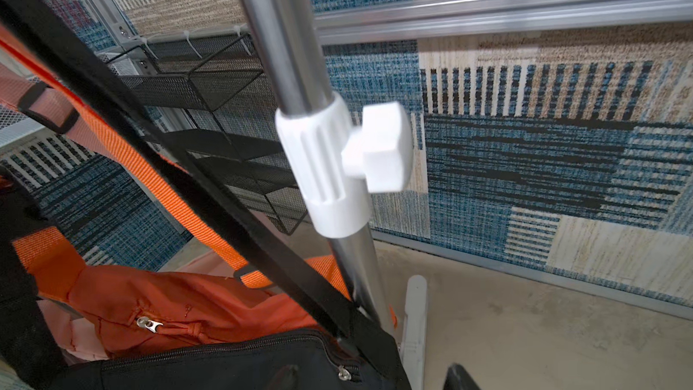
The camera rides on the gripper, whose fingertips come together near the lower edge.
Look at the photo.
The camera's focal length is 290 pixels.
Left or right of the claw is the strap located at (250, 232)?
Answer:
Left, I think.
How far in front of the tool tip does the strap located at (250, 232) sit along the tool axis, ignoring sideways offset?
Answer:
Around 4.9 centimeters to go.
